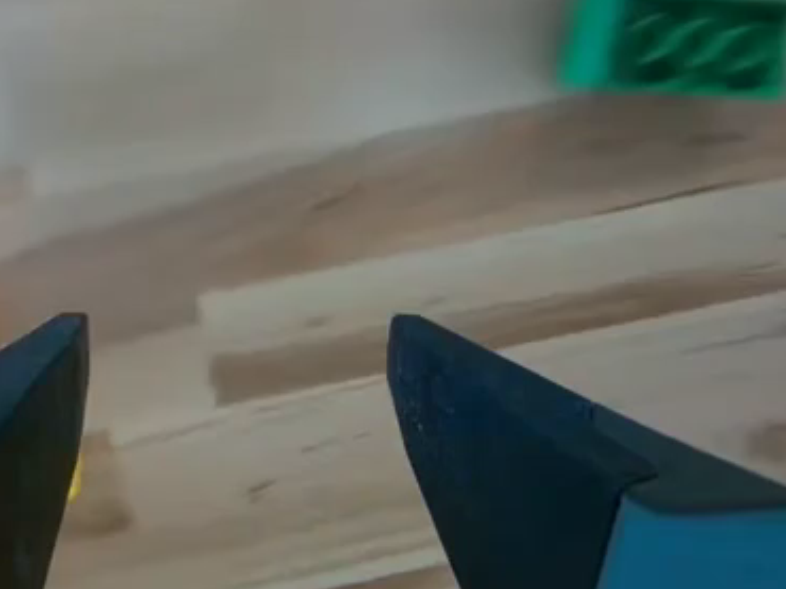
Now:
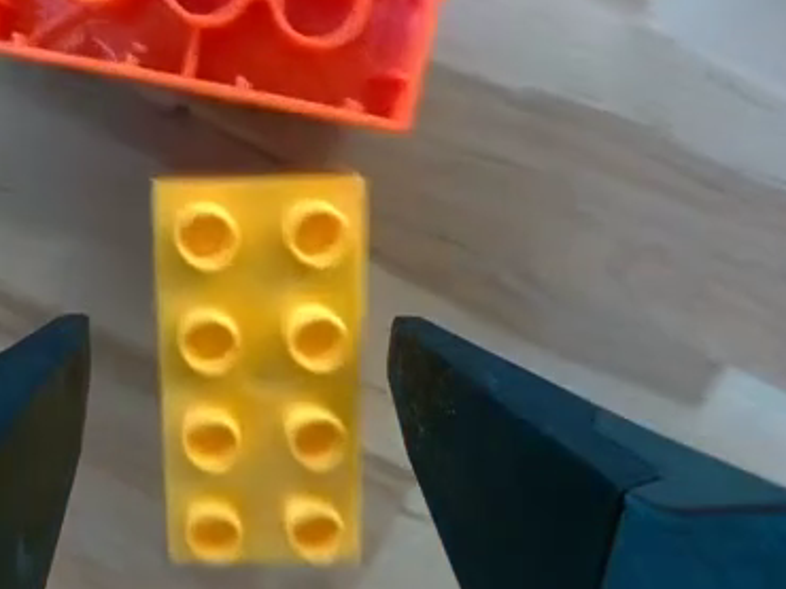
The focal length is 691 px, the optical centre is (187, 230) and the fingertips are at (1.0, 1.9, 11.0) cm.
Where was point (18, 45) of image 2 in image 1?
out of view
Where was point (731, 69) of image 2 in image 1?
[97, 183]
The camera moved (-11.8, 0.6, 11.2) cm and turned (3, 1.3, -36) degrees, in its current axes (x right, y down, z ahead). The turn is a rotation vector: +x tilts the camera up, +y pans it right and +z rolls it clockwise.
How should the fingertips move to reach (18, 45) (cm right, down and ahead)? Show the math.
In image 1: out of view, so can't triangulate
Estimated depth ≈ 9.6 cm
Right of the camera = (x - centre x) × depth / focal length = (18 - 187) × 9.6 / 691 = -2.3 cm
Down from the camera = (y - centre y) × depth / focal length = (45 - 230) × 9.6 / 691 = -2.6 cm
Offset = (right, down, depth) - fingertips = (-2.3, -2.6, 9.6) - (1.0, 1.9, 11.0) = (-3.3, -4.5, -1.4) cm
Between the fingers? no
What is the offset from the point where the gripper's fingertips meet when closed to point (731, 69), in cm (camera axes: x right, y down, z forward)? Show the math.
In image 1: (97, 183)
Lens distortion: small
With the camera's turn undone = (97, 183) rotated by (-3, -1.3, 36) degrees = (116, 168)
Parallax in x = 116 - 731 = -615 px
Pixels from centre = 116 - 187 = -71 px
Depth = (focal length × move right - pixels from centre × move ahead) / parallax = (691 × (-11.8) - (-71) × 11.2) / (-615) = (-8153.8 - (-795.2)) / (-615) = -7358.6 / (-615) = 12.0 cm
Right of the camera ≈ 9.6 cm
Down from the camera ≈ -2.8 cm
Offset = (right, down, depth) - fingertips = (9.6, -2.8, 12.0) - (1.0, 1.9, 11.0) = (8.6, -4.7, 1.0) cm
Between the fingers? no
